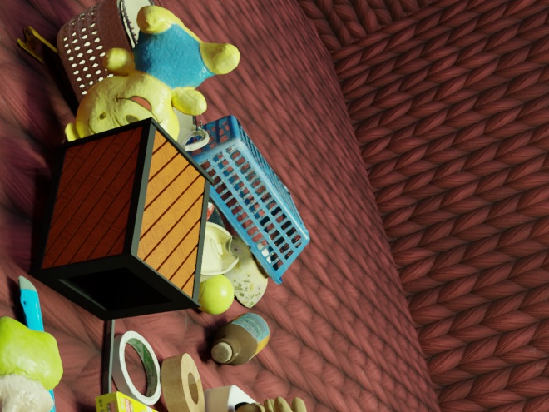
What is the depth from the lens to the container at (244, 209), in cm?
133.3
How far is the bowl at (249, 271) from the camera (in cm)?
140.1
